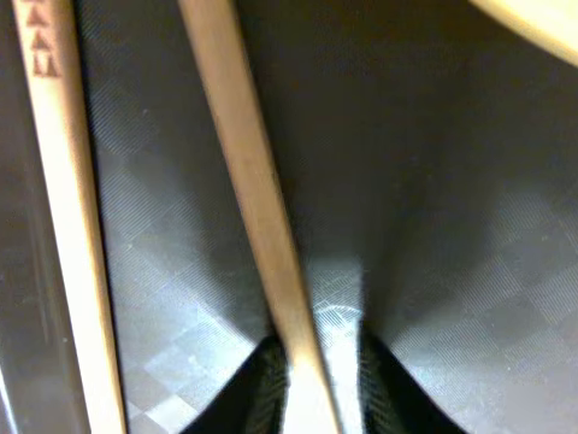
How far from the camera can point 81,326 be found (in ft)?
0.300

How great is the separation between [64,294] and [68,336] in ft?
0.040

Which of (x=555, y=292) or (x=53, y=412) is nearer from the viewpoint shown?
(x=555, y=292)

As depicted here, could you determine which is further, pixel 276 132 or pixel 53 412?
pixel 53 412

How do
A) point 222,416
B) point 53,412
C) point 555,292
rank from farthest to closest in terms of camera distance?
point 53,412 → point 555,292 → point 222,416

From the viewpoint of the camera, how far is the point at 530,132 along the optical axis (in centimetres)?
6.8

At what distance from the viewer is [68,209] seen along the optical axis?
7.9 cm

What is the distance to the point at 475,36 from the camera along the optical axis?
0.208ft

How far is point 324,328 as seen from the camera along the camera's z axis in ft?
0.301

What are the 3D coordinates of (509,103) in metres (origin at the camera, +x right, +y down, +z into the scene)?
(0.040, -0.020, 0.067)

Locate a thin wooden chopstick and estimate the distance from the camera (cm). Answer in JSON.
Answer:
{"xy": [247, 181], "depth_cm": 7.5}

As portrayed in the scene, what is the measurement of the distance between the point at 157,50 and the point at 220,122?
16mm

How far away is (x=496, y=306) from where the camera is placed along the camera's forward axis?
84 millimetres

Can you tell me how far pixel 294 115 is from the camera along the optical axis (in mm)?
72

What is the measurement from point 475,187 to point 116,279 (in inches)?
3.09

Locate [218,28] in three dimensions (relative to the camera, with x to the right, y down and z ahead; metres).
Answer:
(-0.011, -0.031, 0.065)

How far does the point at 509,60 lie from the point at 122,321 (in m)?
0.097

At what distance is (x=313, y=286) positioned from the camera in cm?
8.7
